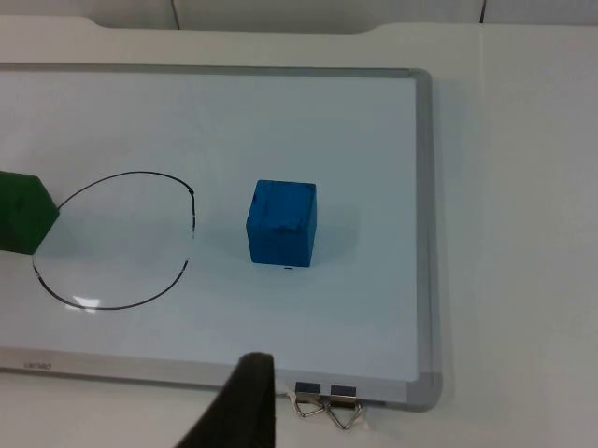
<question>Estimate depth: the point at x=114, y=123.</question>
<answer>~602 mm</answer>
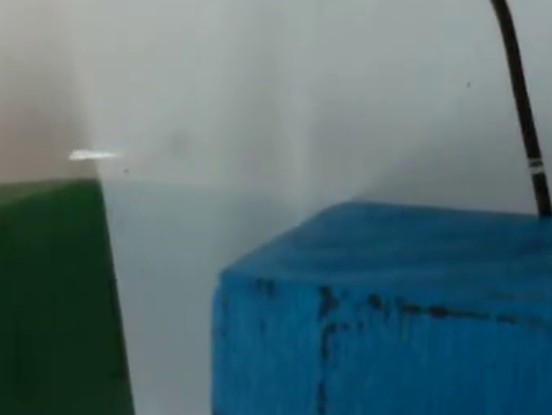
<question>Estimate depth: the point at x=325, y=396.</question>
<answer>~104 mm</answer>
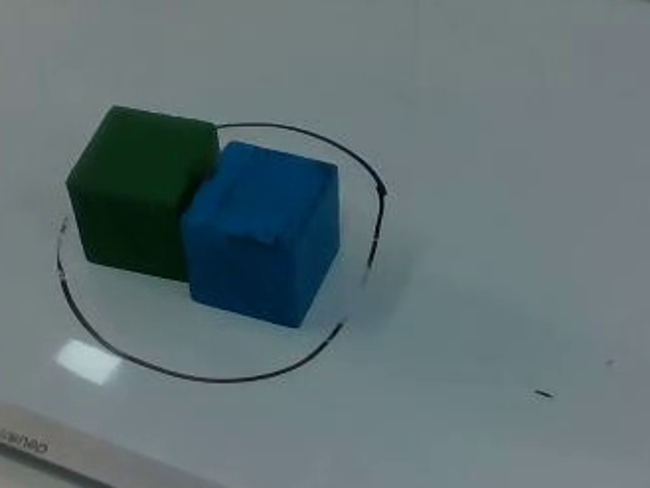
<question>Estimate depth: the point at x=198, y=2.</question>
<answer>~656 mm</answer>
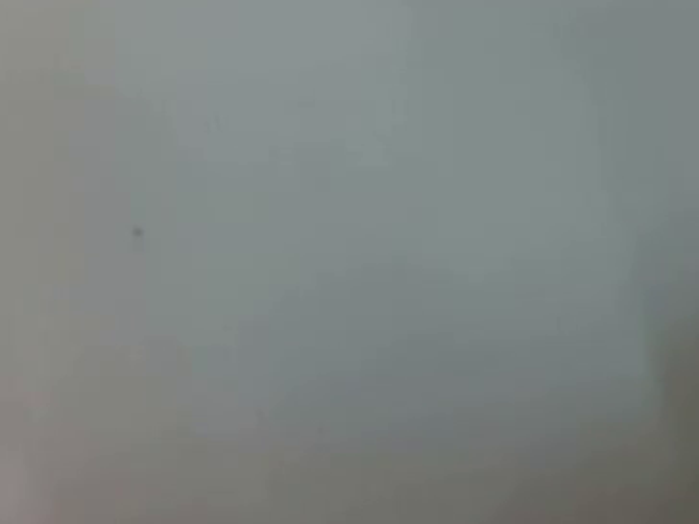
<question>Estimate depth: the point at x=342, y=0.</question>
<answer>~150 mm</answer>
